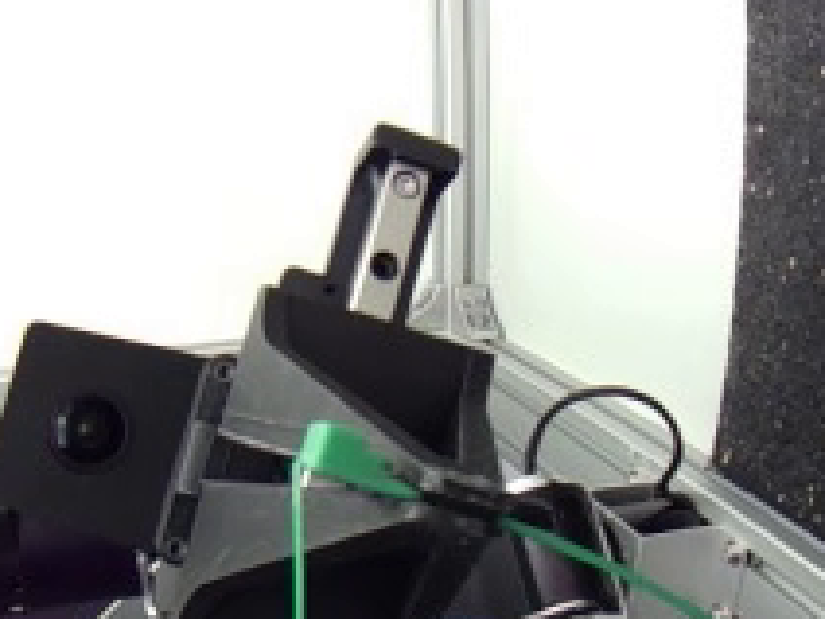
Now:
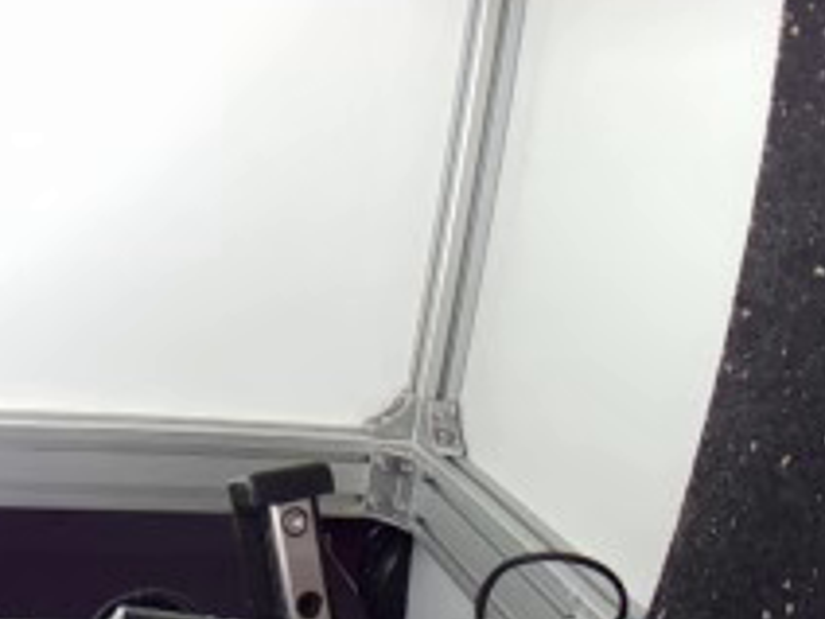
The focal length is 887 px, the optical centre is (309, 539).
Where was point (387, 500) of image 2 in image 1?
hidden
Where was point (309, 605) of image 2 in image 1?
moved
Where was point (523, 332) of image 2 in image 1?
[539, 199]
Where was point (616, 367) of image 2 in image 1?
[639, 213]
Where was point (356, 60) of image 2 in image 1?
out of view
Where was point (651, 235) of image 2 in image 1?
[650, 73]
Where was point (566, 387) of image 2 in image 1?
[591, 244]
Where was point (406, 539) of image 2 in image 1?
hidden
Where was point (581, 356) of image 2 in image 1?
[601, 209]
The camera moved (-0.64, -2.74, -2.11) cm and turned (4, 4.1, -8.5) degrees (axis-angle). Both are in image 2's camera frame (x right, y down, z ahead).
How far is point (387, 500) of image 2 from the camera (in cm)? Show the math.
Same point in image 1: hidden, so can't triangulate
Depth by eye ≈ 81.6 cm
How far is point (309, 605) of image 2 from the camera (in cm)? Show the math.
Same point in image 1: it moved, so can't triangulate
Depth by eye ≈ 20.6 cm
